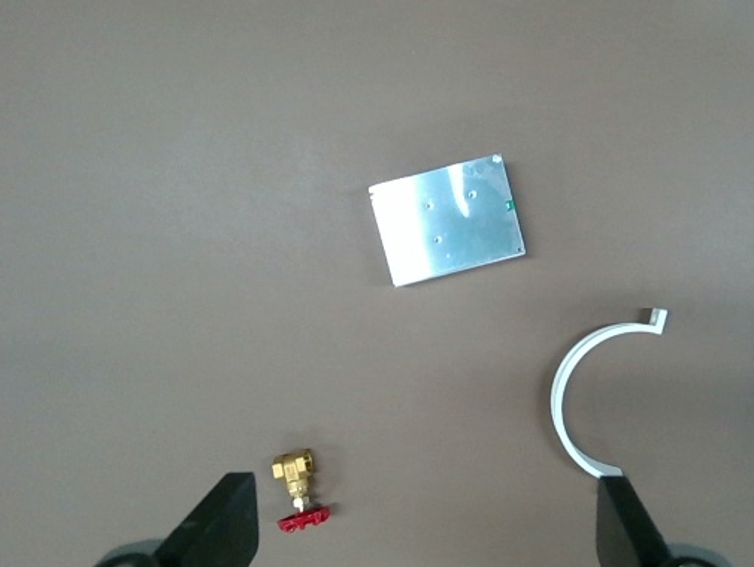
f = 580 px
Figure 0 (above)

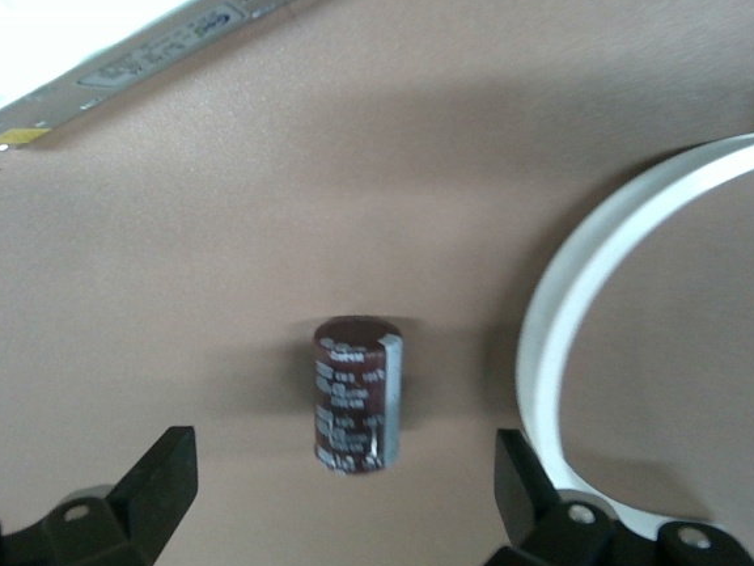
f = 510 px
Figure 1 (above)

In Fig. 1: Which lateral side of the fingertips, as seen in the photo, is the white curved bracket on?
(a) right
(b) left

(a)

